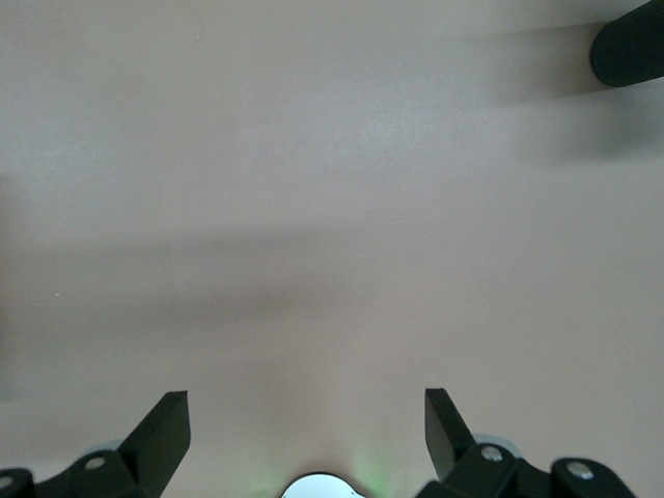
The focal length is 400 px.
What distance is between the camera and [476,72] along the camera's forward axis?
0.595m

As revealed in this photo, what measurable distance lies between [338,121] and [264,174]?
0.140 meters

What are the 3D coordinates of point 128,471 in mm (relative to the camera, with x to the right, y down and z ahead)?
(-52, 56, 101)

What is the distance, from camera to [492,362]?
0.693 meters

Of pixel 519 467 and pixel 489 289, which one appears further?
pixel 489 289

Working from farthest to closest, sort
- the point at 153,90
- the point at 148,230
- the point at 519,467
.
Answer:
the point at 148,230, the point at 153,90, the point at 519,467

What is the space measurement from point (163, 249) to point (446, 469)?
0.612 m

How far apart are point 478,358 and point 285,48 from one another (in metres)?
0.590

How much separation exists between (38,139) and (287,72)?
39.6 centimetres

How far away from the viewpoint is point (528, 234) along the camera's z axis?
2.122 feet

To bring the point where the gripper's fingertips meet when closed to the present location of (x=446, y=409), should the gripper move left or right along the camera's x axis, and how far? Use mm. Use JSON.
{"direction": "right", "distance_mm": 47}

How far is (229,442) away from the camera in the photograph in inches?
28.45

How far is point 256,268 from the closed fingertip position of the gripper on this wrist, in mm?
506

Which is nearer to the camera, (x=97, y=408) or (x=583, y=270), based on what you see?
(x=583, y=270)

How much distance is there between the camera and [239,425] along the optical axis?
71.6cm

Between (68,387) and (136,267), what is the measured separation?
25.9 centimetres

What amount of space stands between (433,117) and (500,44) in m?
0.142

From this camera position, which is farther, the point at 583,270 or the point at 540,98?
the point at 583,270

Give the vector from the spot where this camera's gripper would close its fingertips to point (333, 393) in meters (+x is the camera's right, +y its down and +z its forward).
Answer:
(0.009, 0.192, 0.540)

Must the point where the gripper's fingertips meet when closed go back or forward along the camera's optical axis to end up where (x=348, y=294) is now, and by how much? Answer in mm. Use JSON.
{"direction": "forward", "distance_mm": 502}

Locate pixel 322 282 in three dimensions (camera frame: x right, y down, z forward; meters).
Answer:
(-0.020, 0.053, 0.661)

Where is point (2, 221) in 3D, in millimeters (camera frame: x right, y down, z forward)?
(-530, -47, 635)

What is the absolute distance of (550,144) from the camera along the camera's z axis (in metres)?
0.618

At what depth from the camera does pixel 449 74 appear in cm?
59.6

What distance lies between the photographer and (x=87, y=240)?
0.643 metres

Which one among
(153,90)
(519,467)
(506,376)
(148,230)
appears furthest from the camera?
(506,376)

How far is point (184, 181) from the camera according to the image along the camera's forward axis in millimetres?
626
